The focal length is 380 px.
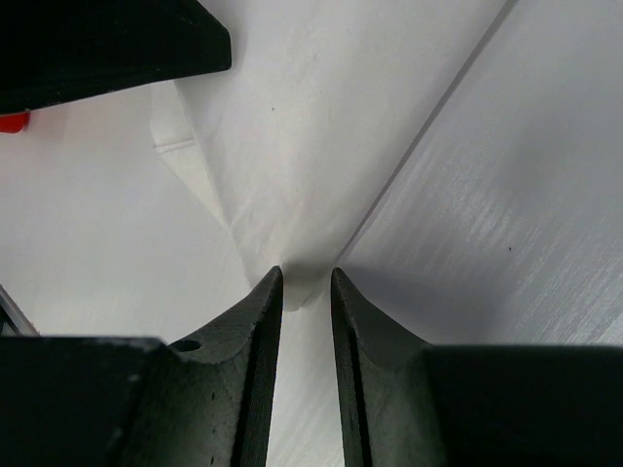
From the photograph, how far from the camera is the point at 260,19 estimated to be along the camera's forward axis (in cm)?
16.0

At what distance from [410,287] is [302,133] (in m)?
0.074

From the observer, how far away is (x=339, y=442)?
6.08 inches

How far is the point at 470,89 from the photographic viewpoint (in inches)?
4.83

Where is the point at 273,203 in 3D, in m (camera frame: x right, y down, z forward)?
(-0.017, -0.012, 0.163)

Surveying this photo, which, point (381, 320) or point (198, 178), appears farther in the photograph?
point (198, 178)

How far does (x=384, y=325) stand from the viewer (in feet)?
0.304

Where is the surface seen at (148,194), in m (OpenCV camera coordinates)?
(-0.089, -0.021, 0.206)

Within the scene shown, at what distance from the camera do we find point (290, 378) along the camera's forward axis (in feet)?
0.541

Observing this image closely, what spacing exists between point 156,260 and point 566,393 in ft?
0.670

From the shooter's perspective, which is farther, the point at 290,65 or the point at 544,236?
the point at 290,65

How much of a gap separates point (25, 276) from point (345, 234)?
0.878ft

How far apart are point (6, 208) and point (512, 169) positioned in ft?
1.142

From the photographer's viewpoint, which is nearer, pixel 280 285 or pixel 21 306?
pixel 280 285

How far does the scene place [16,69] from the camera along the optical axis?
94 mm

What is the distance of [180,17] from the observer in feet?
0.372

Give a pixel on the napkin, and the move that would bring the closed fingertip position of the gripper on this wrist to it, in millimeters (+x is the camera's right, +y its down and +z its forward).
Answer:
(311,126), offset (2, -60, 3)

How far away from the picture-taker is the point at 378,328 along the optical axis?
0.090m
